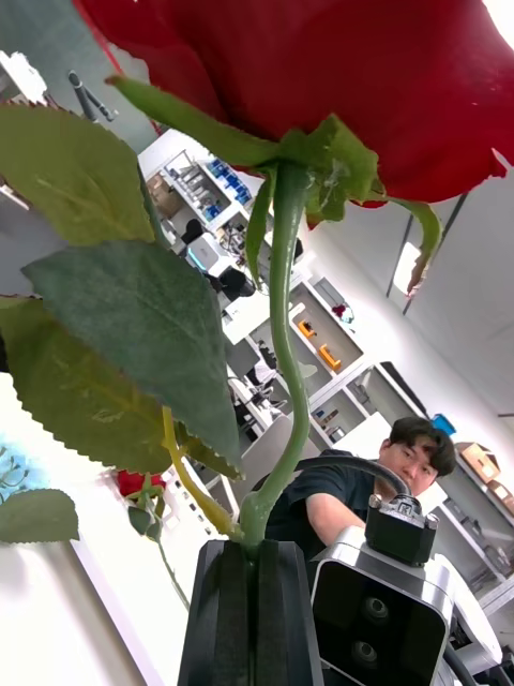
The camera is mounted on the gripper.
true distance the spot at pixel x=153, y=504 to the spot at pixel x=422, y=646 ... 0.69 m
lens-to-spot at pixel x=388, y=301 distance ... 5.92 m
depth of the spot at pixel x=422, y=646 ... 0.13 m
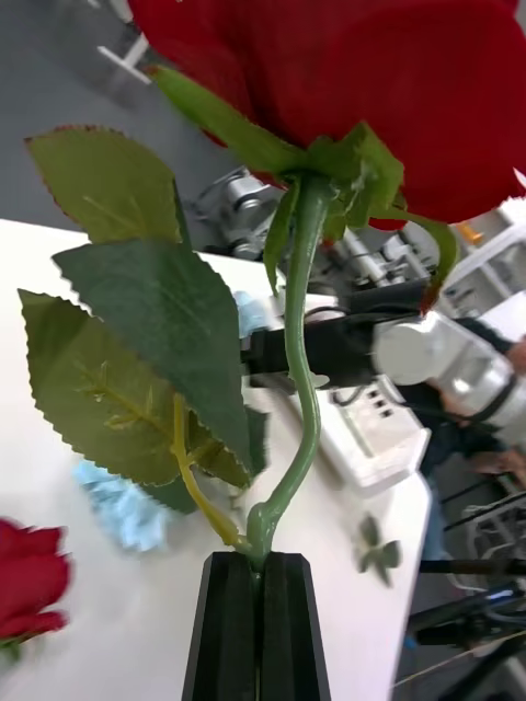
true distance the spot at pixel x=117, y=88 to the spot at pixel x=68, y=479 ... 3.99 m
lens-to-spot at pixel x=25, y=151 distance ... 2.03 m
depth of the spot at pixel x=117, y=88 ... 3.50 m
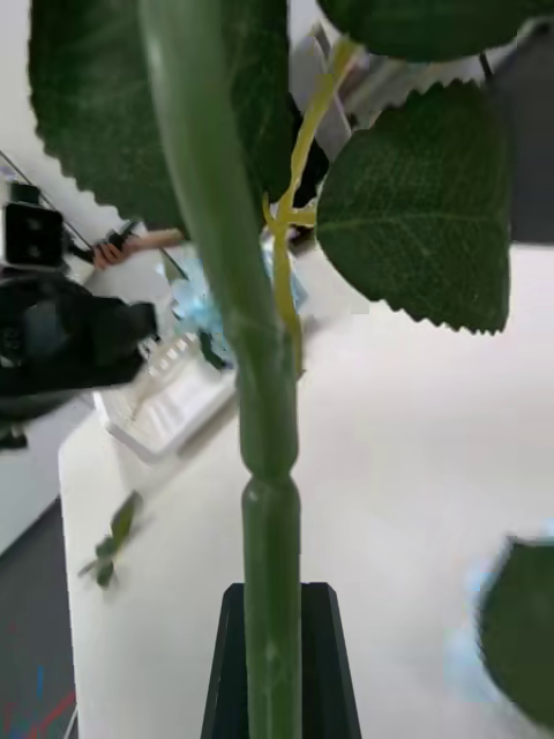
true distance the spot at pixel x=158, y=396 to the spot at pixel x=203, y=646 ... 0.48 m
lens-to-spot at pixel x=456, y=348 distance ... 0.50 m
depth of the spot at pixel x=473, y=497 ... 0.37 m
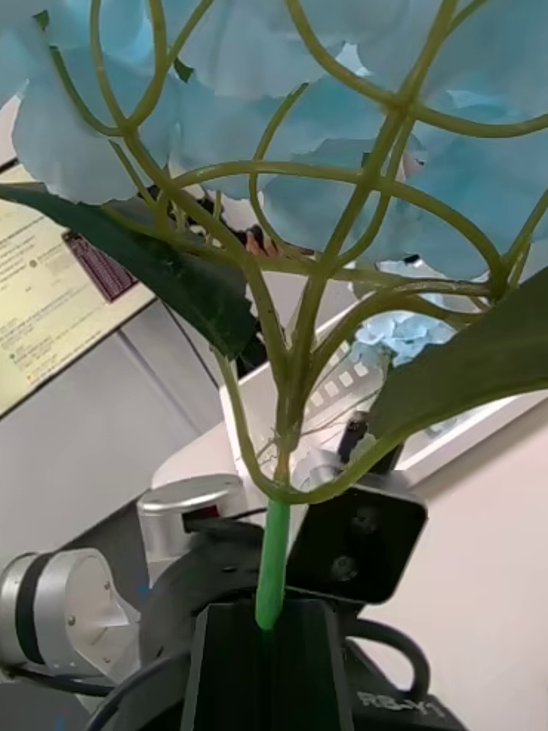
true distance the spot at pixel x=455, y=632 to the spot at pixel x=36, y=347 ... 1.69 m
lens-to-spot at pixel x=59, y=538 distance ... 2.65 m
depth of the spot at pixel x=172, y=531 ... 0.32 m
